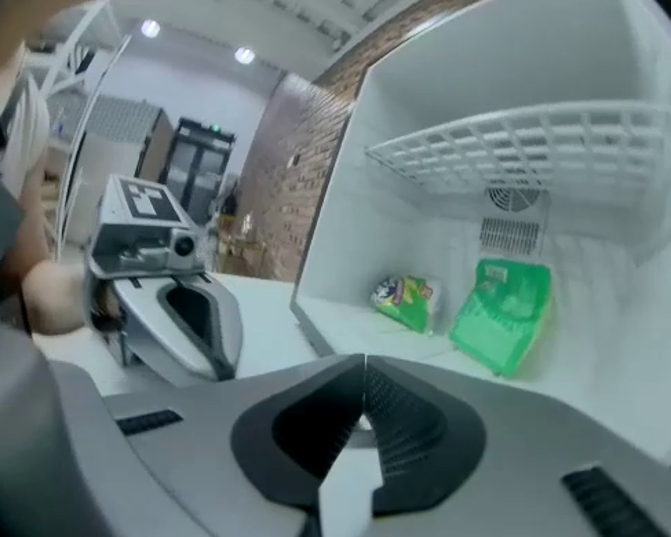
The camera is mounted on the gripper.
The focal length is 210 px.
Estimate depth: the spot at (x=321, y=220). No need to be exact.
298 mm
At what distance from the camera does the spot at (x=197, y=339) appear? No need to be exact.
117 mm
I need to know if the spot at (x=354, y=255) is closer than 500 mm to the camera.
yes
